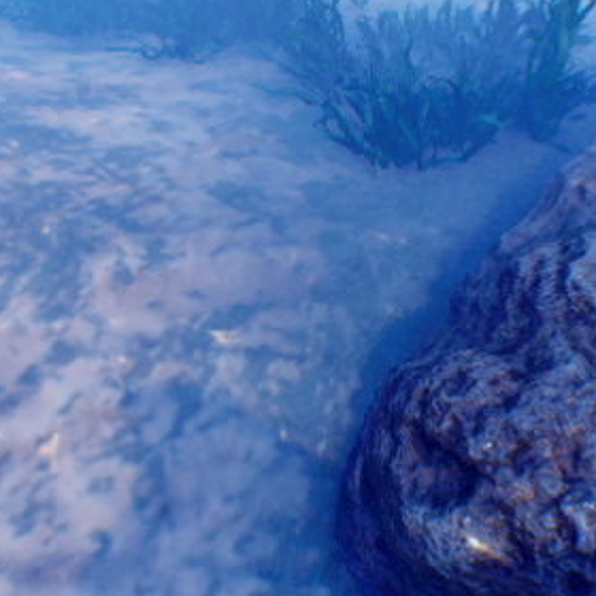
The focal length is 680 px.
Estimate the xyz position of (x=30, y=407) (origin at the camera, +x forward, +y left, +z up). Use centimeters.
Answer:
(569, 210, -87)

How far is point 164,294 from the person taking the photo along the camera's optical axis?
248 inches

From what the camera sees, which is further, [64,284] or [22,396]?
[64,284]

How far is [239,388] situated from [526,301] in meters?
2.55

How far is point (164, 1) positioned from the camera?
10.5m

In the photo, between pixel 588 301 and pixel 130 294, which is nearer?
pixel 588 301

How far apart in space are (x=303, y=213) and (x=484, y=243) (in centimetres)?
187

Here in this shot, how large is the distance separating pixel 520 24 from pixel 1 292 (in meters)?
7.99

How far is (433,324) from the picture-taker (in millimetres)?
6040

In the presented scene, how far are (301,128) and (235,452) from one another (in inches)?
180

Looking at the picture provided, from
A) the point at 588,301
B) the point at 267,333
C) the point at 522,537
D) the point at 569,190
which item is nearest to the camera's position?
the point at 522,537

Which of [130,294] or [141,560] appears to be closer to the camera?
[141,560]

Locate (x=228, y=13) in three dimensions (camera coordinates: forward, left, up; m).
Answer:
(11.33, 1.08, 4.68)

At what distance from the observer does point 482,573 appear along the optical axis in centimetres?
367

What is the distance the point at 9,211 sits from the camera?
6.89m

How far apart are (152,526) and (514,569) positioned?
2753mm

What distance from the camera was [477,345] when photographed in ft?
14.1

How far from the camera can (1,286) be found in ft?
20.9

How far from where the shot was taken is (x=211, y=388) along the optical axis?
5745 millimetres

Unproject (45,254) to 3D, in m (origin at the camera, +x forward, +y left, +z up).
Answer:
(6.56, 2.29, 0.41)

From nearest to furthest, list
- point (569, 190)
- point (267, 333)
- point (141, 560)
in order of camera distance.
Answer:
point (141, 560), point (569, 190), point (267, 333)

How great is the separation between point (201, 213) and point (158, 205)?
0.45m

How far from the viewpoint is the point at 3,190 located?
7046 millimetres
